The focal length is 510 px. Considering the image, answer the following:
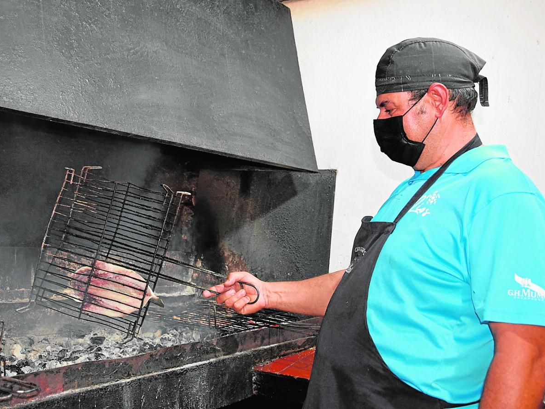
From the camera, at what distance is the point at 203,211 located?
389 centimetres

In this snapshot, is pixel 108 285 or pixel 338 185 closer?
pixel 108 285

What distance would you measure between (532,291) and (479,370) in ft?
0.97

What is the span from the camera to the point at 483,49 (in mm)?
3157

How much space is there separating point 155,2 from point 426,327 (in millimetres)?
2040

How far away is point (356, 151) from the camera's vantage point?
3.60 m

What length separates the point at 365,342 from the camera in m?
1.54

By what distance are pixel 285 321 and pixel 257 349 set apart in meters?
0.47

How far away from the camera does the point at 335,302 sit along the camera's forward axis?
5.48 feet

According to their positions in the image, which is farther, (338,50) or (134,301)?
(338,50)

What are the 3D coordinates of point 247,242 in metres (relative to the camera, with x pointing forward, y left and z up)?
(3.77, 0.18, -0.28)

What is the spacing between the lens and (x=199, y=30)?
279 centimetres

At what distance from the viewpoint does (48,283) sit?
3.13 metres

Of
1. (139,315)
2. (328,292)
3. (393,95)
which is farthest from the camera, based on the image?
(139,315)

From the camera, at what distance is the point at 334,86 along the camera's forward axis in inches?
148

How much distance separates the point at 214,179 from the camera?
12.7 ft

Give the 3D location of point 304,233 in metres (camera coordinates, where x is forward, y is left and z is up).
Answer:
(3.68, -0.23, -0.21)

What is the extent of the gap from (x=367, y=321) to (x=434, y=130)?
2.16 ft

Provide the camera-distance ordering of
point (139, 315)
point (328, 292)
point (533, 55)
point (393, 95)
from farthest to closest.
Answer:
point (533, 55)
point (139, 315)
point (328, 292)
point (393, 95)

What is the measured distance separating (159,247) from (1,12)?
1693mm

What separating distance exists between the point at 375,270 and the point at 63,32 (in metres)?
1.57

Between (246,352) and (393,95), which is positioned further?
(246,352)

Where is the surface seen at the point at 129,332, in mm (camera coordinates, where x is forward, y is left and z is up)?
(2785, 779, -698)
